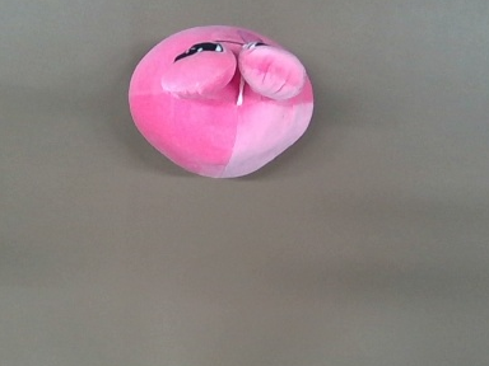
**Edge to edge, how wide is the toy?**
~15.3 centimeters

